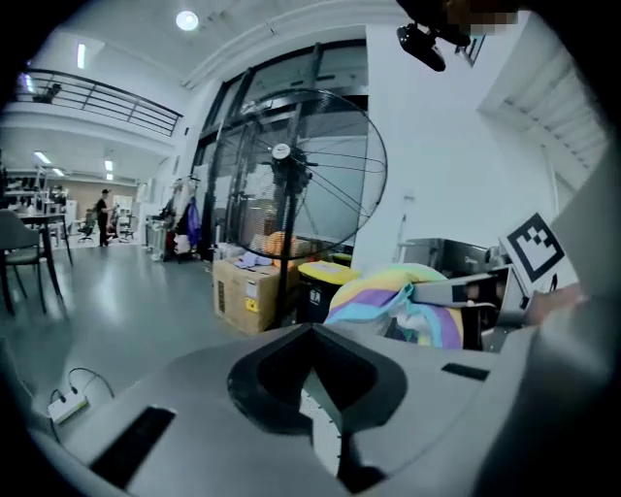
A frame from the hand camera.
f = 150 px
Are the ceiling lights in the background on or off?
On
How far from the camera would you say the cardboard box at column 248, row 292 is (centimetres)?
It's 86.3 cm away.
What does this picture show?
A fisheye view from a gripper shows a large indoor workspace with a big round fan, a cardboard box, a colourful striped cloth and a person standing in the distance.
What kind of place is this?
A large indoor workshop or office
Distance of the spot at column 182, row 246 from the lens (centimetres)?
It's about 201.8 cm away.
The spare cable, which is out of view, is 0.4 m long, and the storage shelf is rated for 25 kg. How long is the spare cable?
0.4 m
